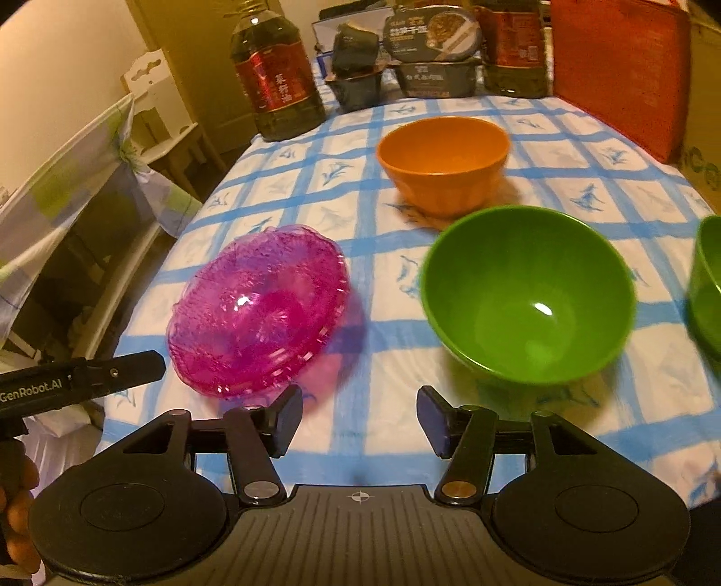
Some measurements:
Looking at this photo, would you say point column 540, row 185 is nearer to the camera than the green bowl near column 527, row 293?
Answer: no
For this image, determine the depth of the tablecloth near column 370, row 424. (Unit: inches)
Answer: 9.8 inches from the camera.
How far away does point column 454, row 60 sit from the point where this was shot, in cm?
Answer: Maybe 52.6 centimeters.
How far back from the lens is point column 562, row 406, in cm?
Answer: Looks like 21.3 centimeters.
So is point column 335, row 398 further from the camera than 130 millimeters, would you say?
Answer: yes
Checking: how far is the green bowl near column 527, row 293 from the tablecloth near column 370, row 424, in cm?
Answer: roughly 16.8 centimeters
